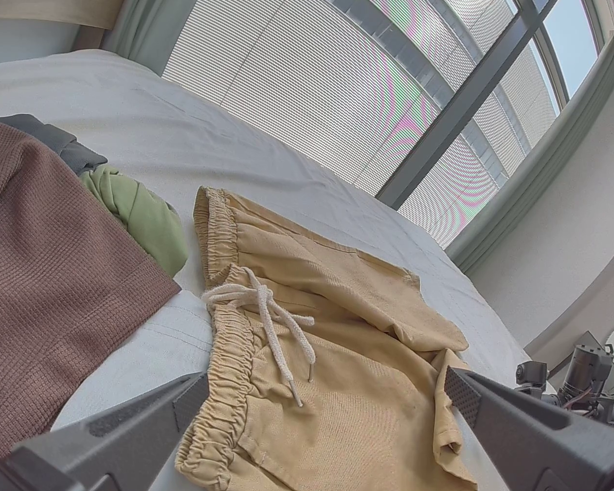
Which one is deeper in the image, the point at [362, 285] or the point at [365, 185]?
The point at [365, 185]
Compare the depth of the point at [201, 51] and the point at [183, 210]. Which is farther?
The point at [201, 51]
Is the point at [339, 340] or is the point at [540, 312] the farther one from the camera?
The point at [540, 312]
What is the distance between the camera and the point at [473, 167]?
Around 144.6 cm
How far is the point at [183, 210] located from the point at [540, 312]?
Around 217.4 cm
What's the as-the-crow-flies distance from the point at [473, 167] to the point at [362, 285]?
Around 159.0 cm
